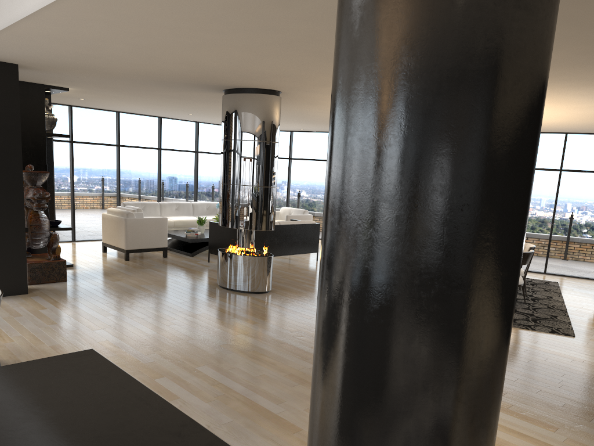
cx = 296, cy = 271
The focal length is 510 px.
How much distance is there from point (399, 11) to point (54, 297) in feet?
19.0

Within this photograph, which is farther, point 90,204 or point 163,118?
point 163,118

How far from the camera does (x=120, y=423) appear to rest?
1.28m

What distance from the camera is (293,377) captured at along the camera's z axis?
435 cm

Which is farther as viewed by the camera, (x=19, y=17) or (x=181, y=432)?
(x=19, y=17)

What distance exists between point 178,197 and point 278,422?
9.55 metres

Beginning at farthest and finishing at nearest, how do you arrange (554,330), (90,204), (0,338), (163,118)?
(163,118) → (90,204) → (554,330) → (0,338)

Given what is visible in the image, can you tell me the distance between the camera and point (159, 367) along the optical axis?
4.39 metres

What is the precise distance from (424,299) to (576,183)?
9.27 metres

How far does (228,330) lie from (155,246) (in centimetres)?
437

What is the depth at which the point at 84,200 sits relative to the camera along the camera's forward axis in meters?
10.7

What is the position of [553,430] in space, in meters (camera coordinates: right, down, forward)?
(1.84, 1.14, 3.68)

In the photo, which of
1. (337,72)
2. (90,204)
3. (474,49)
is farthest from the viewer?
(90,204)

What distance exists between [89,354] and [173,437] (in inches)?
25.4

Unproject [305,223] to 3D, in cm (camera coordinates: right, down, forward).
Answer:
(16, -92, 973)

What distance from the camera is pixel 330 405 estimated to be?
2.28 metres

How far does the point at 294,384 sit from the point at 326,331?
81.3 inches

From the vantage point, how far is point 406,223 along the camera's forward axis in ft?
6.60

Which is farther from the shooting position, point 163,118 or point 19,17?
point 163,118

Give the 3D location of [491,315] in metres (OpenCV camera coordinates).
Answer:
(0.80, 0.18, 2.12)

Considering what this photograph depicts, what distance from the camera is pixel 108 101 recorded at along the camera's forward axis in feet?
29.9

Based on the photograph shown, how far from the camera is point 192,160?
12347 millimetres

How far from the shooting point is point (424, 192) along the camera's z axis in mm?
1978
